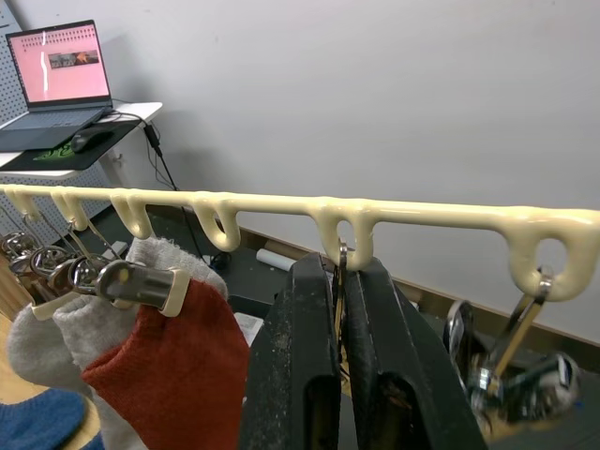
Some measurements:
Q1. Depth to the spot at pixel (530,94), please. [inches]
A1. 26 in

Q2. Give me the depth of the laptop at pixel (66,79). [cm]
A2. 106 cm

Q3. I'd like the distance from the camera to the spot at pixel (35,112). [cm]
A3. 110 cm

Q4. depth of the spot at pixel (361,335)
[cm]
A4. 7 cm

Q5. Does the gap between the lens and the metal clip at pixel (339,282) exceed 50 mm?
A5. yes

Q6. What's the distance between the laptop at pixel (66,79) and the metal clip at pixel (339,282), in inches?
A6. 50 in

